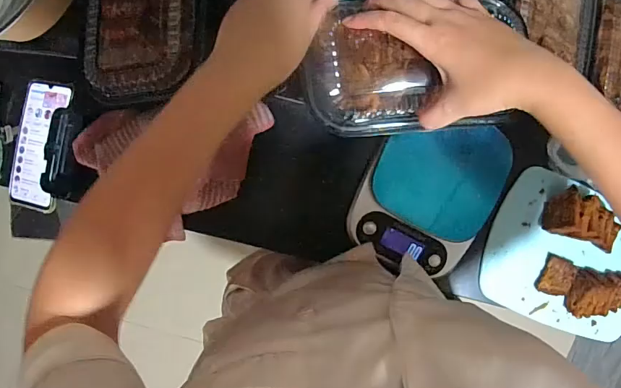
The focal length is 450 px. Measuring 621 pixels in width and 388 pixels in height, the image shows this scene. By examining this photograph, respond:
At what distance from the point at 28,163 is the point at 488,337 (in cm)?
56.8

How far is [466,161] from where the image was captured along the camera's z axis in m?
0.48

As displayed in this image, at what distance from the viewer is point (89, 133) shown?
0.47 meters

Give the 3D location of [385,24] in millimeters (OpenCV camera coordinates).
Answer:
(55, -135, 329)

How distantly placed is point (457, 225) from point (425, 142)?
0.10m

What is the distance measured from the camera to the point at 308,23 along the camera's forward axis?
0.35m

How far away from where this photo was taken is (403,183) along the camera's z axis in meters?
0.49

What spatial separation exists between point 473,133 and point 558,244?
0.652ft

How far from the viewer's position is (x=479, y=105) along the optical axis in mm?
321

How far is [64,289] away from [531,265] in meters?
0.52

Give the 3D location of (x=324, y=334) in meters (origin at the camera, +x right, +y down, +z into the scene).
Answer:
(0.007, 0.079, 0.244)

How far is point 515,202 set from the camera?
0.51m

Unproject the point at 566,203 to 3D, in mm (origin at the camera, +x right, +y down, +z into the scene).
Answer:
(311, 1, 483)

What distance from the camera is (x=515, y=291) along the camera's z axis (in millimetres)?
526

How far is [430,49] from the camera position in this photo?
326mm

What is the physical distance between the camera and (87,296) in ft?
0.87
